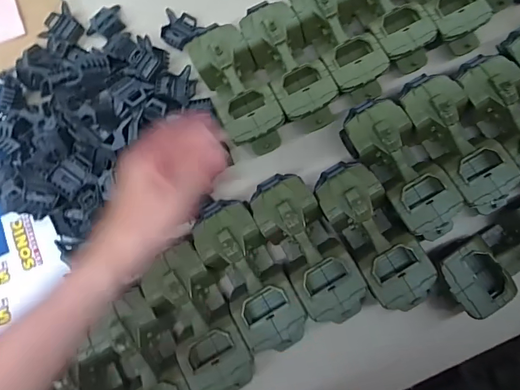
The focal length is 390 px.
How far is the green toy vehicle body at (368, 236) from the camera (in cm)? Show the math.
Opposite edges: (329, 168), (417, 305)
Real span ≈ 20.8 cm
Span in pixels = √((417 - 329)² + (305 - 168)²) = 163 px
Distance from the camera = focal length × real span / span in pixels = 390 × 20.8 / 163 = 49.8 cm
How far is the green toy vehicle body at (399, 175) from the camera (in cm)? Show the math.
Opposite edges: (359, 106), (446, 232)
Real span ≈ 20.1 cm
Span in pixels = √((446 - 359)² + (232 - 106)²) = 153 px
Distance from the camera = focal length × real span / span in pixels = 390 × 20.1 / 153 = 51.2 cm
